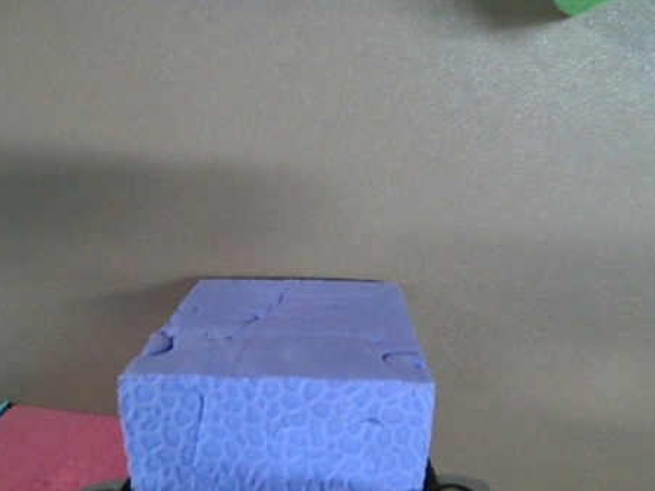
Which is further into the scene, the purple block at pixel (277, 394) or point (440, 65)? Tell me briefly.
Point (440, 65), I'd say.

I want to know how far point (371, 224) is from the purple block at pixel (277, 394). (in inches) A rough figure will do. Tell me briefly.
Roughly 3 in in a straight line.

What's the z-distance of point (242, 65) from the camera? (in inches) A rough figure will do. Tell me briefly.
Roughly 6 in.

How far does point (474, 308) lie from the point of view of this shot? (in inches) A rough figure will do. Answer in a sentence.
It's about 7 in away.

From the camera, how far is point (589, 252)? (in inches) A rough figure will do. Tell me briefly.
Maybe 7 in.

Find the real distance, not the image one, between point (474, 308) and point (213, 53). (in inches) A rough figure will do. Answer in a sentence.
My estimate is 4 in.

camera to point (371, 224) distance pls
(in inches) A rough figure will do. Answer in a sentence.
It's 7 in away.

